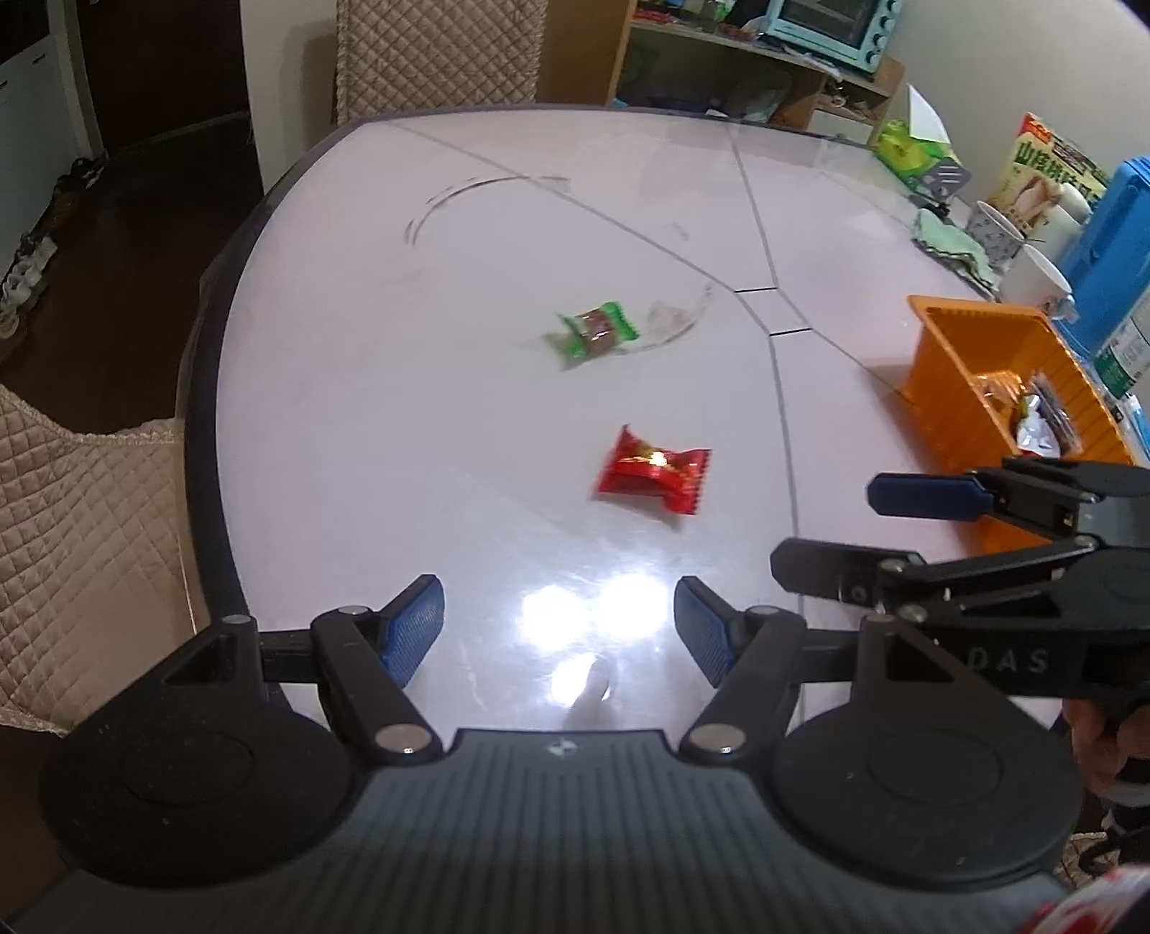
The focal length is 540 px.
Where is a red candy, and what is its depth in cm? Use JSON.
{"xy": [655, 471], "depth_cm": 23.9}
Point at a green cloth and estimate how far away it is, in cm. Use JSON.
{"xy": [949, 241], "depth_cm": 49.2}
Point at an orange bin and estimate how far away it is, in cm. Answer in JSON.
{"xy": [957, 360], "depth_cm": 26.5}
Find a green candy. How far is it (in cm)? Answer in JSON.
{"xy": [597, 331], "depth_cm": 29.1}
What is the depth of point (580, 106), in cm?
53.6
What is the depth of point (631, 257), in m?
0.363
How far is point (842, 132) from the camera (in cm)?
114.5
